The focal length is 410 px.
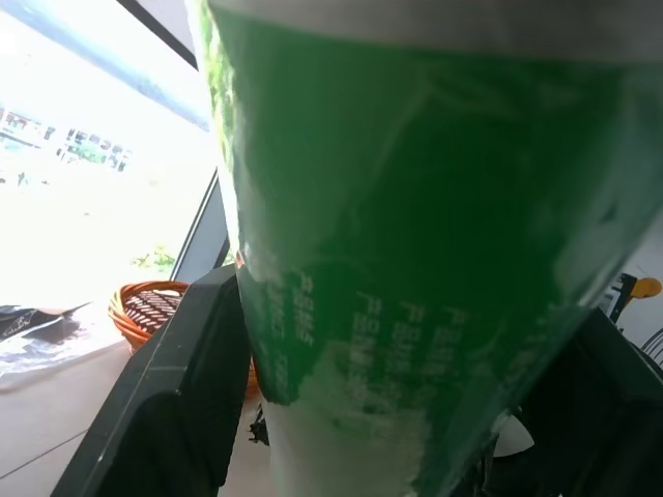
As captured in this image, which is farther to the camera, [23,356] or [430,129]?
[23,356]

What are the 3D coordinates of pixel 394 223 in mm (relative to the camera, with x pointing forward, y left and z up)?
(51, -8, 3)

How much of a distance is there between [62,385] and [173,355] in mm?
466

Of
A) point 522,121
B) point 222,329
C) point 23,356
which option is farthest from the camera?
point 23,356

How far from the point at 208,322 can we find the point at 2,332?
0.547 meters

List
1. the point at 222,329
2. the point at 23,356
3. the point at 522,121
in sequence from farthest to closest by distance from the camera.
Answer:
the point at 23,356, the point at 222,329, the point at 522,121

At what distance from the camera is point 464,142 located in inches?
1.81

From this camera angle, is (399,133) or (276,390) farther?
(276,390)

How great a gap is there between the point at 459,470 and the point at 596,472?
2.2 cm

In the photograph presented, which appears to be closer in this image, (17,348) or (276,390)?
(276,390)

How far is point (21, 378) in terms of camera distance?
16.18 inches

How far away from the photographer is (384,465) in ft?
0.222

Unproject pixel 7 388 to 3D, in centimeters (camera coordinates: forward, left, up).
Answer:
(39.1, 31.4, -13.6)

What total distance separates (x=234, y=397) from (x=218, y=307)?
0.017m

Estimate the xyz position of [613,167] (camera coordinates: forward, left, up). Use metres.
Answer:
(0.049, -0.034, 0.010)

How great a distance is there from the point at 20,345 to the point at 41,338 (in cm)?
2.8

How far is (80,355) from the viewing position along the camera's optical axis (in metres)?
0.487

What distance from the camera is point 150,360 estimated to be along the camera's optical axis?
0.198 feet

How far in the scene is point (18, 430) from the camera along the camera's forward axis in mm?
351

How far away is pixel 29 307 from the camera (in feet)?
1.747

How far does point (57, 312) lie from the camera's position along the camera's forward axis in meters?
0.547

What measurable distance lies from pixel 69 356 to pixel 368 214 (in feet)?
1.785

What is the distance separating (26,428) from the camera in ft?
1.171
